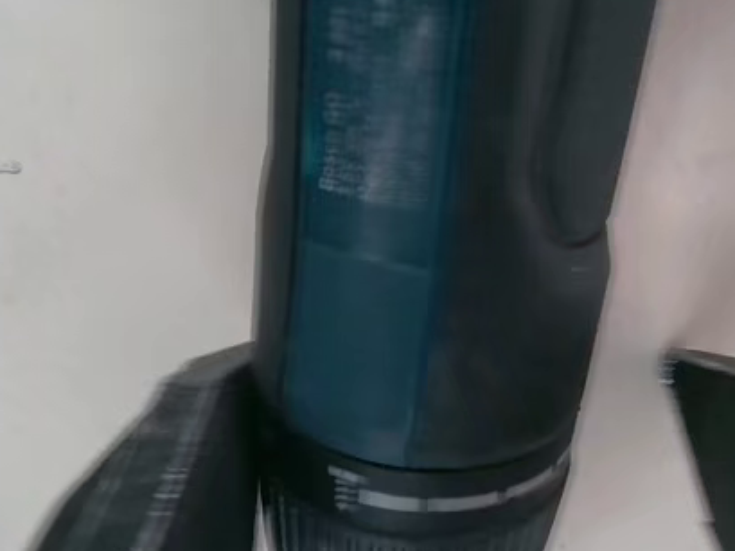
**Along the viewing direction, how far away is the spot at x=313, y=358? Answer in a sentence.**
The spot at x=313, y=358 appears at a camera distance of 0.073 metres.

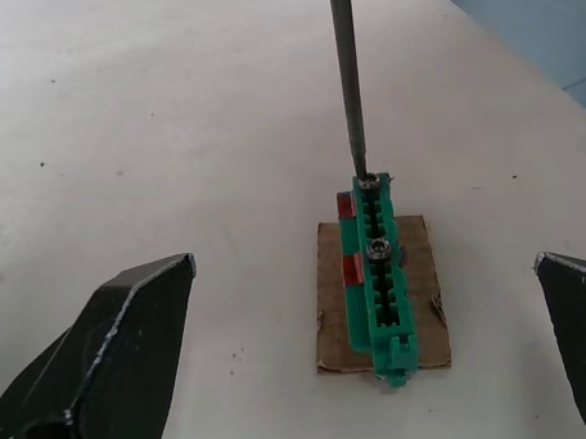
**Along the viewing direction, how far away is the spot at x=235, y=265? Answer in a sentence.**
The spot at x=235, y=265 appears at a camera distance of 0.127 metres.

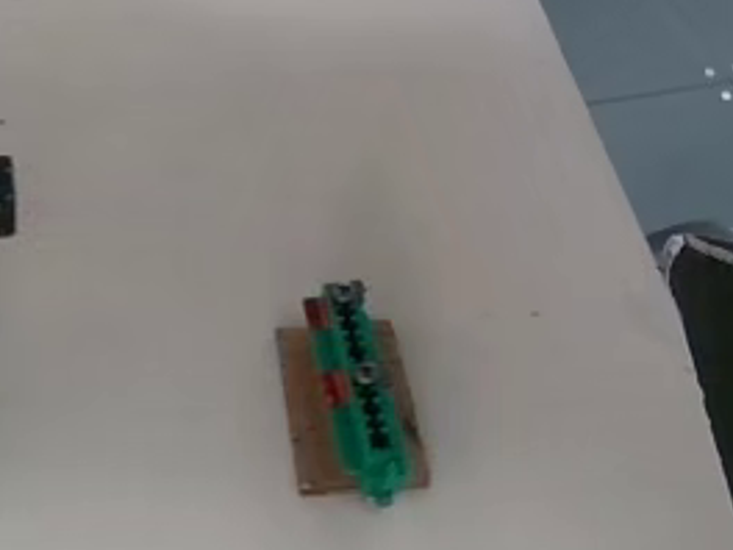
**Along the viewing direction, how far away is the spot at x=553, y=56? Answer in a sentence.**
The spot at x=553, y=56 appears at a camera distance of 0.314 metres.

